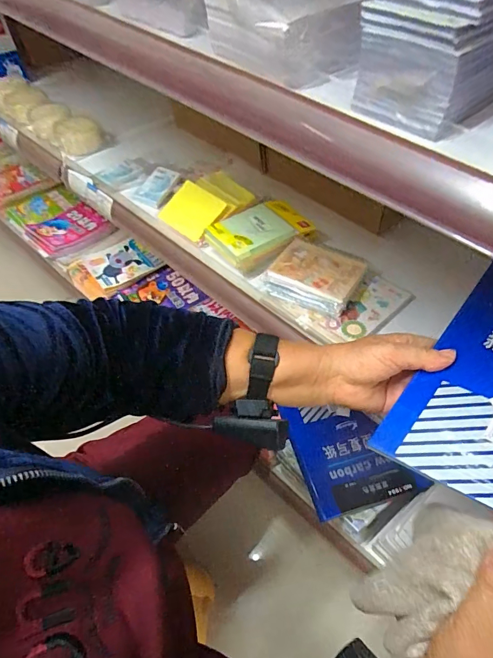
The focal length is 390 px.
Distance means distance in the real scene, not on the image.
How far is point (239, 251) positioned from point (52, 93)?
2.510 ft

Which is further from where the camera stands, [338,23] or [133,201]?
[133,201]

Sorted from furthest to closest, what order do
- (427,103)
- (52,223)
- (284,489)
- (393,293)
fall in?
(52,223) > (284,489) > (393,293) > (427,103)

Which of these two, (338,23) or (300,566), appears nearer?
(338,23)

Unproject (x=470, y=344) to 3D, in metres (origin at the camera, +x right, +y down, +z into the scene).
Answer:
(0.212, 0.019, 0.364)

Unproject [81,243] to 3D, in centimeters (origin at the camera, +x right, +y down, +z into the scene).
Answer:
(-43.6, -19.8, 118.8)

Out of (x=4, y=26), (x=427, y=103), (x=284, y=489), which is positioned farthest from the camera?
(x=4, y=26)

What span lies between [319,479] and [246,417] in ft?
0.997

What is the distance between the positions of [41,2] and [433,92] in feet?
1.710

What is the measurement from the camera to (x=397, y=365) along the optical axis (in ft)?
1.145

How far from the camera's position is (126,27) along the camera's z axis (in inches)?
19.84

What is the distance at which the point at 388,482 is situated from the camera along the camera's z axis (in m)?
0.580

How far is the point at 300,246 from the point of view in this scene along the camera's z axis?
1.998 ft

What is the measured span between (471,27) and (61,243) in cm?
110.3

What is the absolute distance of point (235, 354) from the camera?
0.370m

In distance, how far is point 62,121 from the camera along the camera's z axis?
3.003ft

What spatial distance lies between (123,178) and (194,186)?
0.174 m

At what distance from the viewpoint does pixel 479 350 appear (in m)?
0.358

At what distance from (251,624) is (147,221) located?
77.6 cm

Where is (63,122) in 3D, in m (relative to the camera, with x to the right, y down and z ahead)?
(-0.345, -0.368, 0.916)

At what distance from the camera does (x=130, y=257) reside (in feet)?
3.492

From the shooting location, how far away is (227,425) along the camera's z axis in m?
0.370

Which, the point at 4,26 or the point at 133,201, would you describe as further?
the point at 4,26
